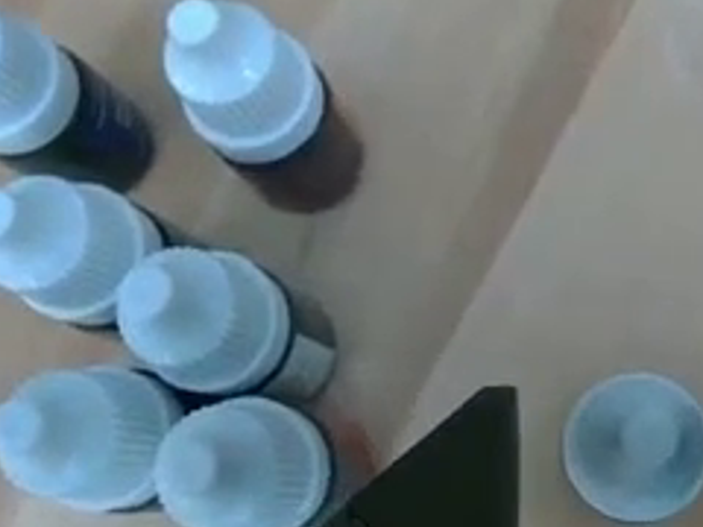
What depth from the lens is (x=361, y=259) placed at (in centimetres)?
15.5

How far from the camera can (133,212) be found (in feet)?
0.43

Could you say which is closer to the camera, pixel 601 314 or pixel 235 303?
pixel 235 303

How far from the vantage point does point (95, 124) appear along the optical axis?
15.2 centimetres

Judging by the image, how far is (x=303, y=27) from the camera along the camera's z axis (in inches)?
6.59

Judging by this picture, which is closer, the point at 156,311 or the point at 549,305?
the point at 156,311

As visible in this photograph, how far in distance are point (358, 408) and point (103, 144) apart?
5.5 centimetres

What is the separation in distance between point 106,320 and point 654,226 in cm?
8.1

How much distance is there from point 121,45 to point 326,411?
73mm

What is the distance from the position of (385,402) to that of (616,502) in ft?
0.14

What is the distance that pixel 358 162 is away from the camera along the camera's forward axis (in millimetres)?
159

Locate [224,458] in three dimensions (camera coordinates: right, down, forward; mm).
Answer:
(-14, 22, 112)

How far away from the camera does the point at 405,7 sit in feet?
0.54

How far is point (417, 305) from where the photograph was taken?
5.94 inches

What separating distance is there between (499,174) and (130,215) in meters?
0.06

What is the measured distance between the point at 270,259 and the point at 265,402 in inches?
1.73

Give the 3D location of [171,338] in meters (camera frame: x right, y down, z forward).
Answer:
(-0.020, 0.009, 0.115)

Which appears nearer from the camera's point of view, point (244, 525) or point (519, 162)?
point (244, 525)

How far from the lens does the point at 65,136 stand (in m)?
0.15

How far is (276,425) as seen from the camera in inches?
4.56

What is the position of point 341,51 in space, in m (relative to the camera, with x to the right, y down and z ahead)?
(-0.001, -0.036, 0.165)
